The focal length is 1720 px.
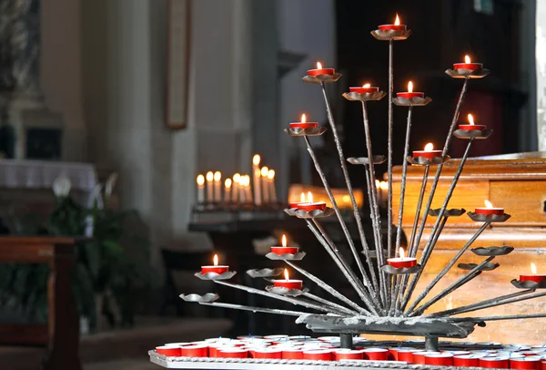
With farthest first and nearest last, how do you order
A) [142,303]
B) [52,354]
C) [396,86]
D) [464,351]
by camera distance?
1. [142,303]
2. [396,86]
3. [52,354]
4. [464,351]

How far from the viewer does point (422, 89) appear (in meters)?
11.9

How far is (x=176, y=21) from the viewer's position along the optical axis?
1616 centimetres

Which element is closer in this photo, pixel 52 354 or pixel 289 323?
pixel 52 354

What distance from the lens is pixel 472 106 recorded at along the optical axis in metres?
10.8

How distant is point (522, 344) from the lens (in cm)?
454

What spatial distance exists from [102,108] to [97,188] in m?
2.34

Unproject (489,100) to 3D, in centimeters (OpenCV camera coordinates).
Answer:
(137, -53, 1088)

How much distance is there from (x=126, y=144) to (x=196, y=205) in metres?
1.96

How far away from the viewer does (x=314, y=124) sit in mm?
4011

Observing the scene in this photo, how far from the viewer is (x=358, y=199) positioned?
12.6m

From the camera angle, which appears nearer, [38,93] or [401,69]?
[401,69]

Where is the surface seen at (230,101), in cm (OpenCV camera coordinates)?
(-40, -80, 1642)

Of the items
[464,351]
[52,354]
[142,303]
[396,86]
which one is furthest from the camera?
[142,303]

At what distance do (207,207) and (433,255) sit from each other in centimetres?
944

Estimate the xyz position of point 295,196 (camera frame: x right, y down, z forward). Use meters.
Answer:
(0.19, 0.10, 14.89)

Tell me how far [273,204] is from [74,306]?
379 cm

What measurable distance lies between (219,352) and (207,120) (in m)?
12.5

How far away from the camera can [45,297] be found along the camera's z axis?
37.2 ft

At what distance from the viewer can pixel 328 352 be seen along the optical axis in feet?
12.5

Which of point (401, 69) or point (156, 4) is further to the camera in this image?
point (156, 4)

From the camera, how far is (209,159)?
16185 mm

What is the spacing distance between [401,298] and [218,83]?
41.1 ft
